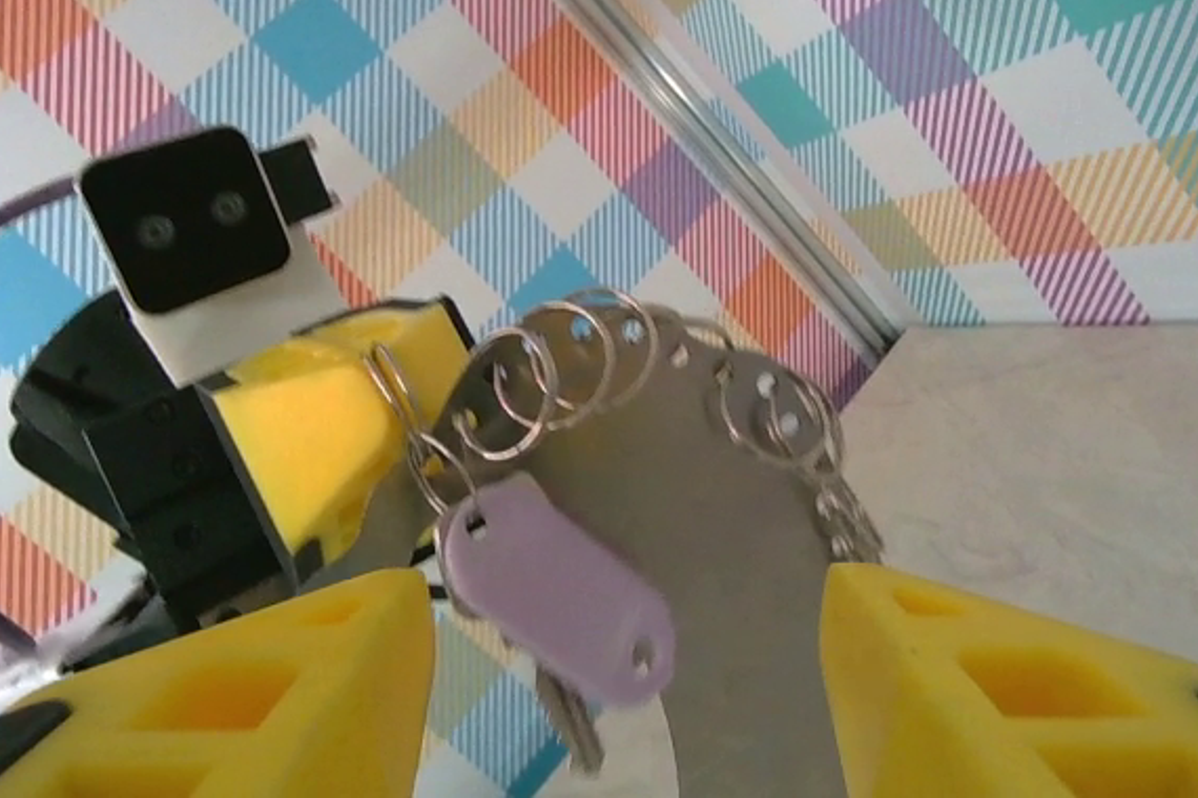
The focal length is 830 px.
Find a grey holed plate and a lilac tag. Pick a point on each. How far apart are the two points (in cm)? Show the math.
Grey holed plate: pixel (757, 565), depth ≈ 14.8 cm
Lilac tag: pixel (558, 589), depth ≈ 13.7 cm
Gap in the image plane ≈ 3.5 cm
Depth gap = 14.8 − 13.7 = 1.1 cm
Total distance = √(gap in the image plane² + depth gap²) = √(3.5² + 1.1²) = 3.7 cm
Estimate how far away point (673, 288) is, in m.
0.91
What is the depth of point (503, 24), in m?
0.85
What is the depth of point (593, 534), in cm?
14.5
